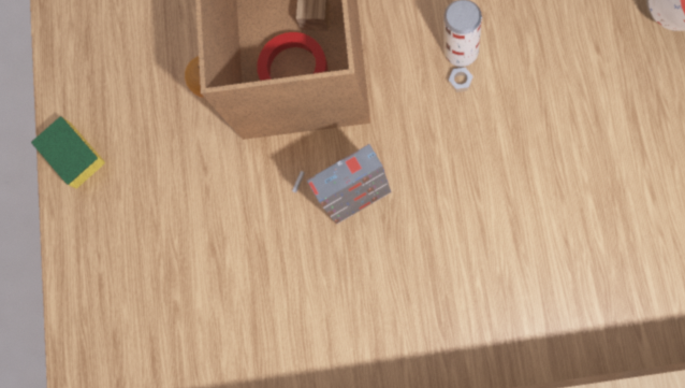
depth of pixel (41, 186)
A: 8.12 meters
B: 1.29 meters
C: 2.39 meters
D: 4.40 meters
B: 1.29 meters
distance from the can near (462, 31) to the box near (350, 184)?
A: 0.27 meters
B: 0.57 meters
A: 0.27 meters
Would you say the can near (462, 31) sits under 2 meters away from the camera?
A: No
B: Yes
B: Yes
